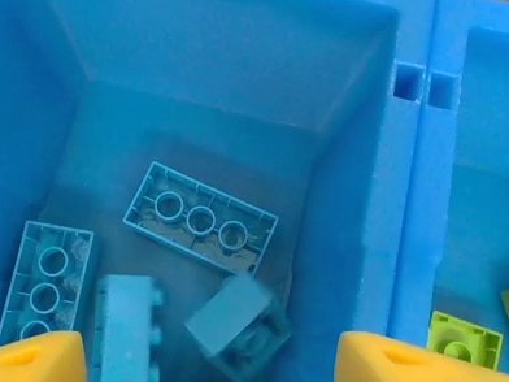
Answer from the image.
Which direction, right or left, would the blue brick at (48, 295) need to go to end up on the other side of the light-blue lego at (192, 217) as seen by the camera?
right

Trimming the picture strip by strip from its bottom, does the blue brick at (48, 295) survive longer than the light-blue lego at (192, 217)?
no

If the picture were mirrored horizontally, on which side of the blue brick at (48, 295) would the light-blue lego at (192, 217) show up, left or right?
left

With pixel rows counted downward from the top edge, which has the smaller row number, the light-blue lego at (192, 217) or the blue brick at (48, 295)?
the light-blue lego

